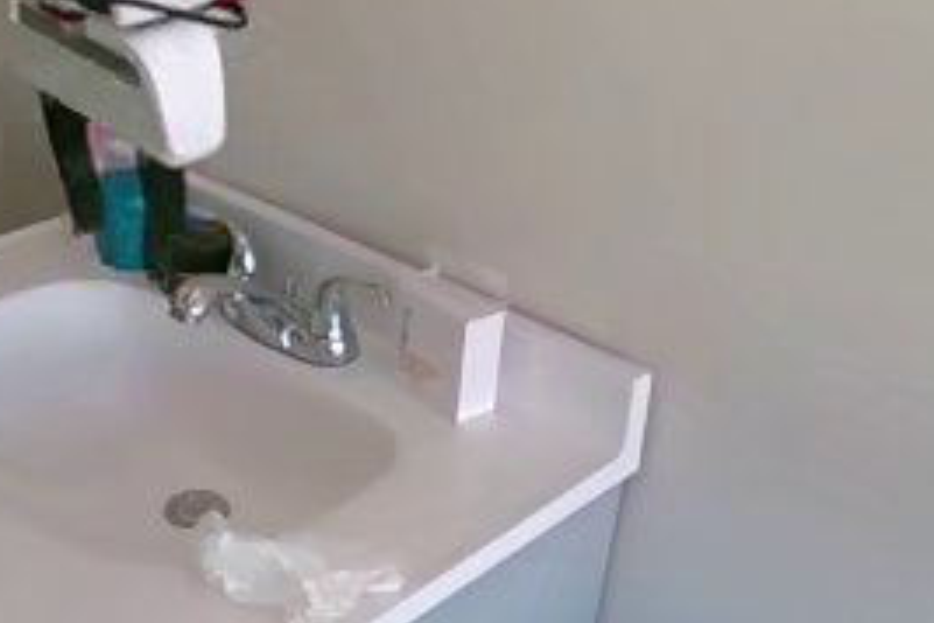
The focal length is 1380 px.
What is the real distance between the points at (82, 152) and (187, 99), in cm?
16.0
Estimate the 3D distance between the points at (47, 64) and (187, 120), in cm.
13.5
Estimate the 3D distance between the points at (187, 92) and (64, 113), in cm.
14.9
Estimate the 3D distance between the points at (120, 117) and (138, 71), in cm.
3.8
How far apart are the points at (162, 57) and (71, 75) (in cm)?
10.6
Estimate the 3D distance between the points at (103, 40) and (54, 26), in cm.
5.7
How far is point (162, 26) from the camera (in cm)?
75.0
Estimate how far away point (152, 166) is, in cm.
82.0
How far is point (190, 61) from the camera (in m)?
0.760
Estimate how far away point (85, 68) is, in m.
0.815
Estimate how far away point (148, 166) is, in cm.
81.9
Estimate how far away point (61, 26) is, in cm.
82.2
